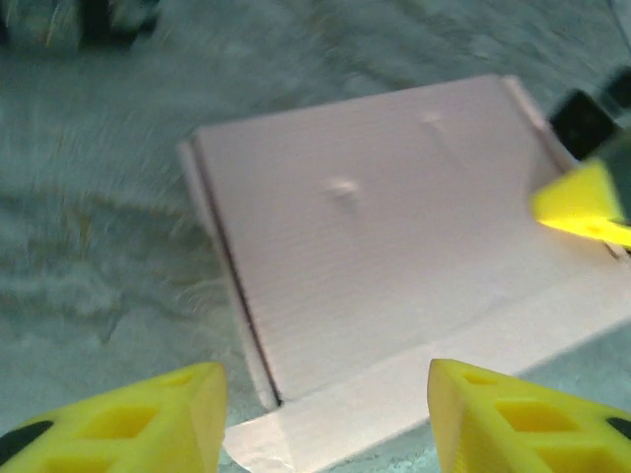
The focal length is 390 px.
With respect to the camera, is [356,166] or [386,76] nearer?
[356,166]

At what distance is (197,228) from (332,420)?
11.5cm

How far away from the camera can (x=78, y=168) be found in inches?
7.26

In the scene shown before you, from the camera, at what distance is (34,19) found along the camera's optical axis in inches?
6.46

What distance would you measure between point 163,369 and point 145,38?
0.182 m

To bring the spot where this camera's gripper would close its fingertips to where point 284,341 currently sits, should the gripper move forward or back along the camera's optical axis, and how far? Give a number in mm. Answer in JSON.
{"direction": "forward", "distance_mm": 69}

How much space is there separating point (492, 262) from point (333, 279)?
8.3 cm

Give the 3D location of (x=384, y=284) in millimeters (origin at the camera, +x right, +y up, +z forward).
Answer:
(30, -22, 180)

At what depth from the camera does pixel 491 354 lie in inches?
6.98

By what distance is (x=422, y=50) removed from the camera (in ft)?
1.109

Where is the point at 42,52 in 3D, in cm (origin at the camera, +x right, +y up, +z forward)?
(-14.0, 9.3, 19.2)

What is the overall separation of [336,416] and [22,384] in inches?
4.97

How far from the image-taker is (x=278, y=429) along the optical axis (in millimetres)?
150

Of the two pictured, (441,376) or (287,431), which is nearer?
(441,376)

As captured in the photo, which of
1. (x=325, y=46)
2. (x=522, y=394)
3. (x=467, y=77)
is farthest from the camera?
(x=467, y=77)

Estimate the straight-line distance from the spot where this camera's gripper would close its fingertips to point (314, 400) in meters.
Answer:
0.070

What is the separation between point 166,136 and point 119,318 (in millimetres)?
99

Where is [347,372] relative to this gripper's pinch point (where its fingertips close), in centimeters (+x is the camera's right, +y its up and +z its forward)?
(1.0, -2.2, 7.0)

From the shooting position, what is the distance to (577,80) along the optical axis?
46.4 centimetres

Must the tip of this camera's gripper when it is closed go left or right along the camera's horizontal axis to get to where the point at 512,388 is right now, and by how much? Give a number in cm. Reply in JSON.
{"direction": "right", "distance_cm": 3.5}

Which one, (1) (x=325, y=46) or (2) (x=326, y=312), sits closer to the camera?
(2) (x=326, y=312)

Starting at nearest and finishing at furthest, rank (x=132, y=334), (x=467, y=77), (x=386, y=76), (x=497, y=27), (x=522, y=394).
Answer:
(x=522, y=394) → (x=132, y=334) → (x=386, y=76) → (x=467, y=77) → (x=497, y=27)

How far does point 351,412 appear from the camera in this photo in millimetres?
157

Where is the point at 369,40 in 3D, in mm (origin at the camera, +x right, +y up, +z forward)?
(39, 158, 309)

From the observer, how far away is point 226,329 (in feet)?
0.638

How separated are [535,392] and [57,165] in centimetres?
20.7

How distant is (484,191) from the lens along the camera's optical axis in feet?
0.686
